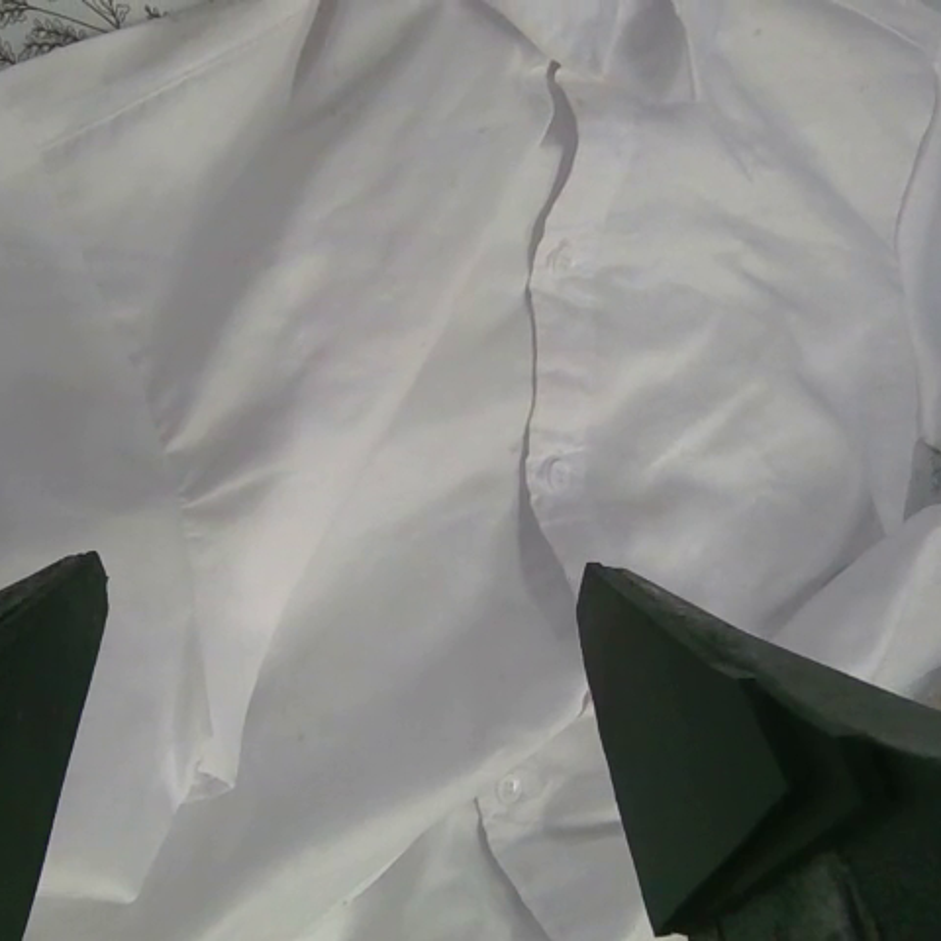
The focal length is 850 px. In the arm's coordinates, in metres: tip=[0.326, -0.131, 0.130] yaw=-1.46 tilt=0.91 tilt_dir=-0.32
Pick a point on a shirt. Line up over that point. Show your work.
Shirt: pixel (502, 304)
Going straight down, the gripper lands at: (185, 526)
Offset right in the picture: about 0.123 m
Offset up in the picture: about 0.070 m
Picture right, in the arm's axes = (cos(yaw), sin(yaw)) = (cos(-1.46), sin(-1.46)) = (0.111, -0.994)
Picture up, in the arm's axes = (-sin(yaw), cos(yaw)) = (0.994, 0.111)
Move = offset right * picture right + offset up * picture up = 0.123 * (0.111, -0.994) + 0.070 * (0.994, 0.111) = (0.083, -0.114) m
Target = tip + move = (0.326, -0.131) + (0.083, -0.114) = (0.409, -0.245) m
Length of the move = sqrt(0.083^2 + (-0.114)^2) = 0.141 m
Lined up before moving (within 0.02 m)? 0.141 >= 0.02, so no
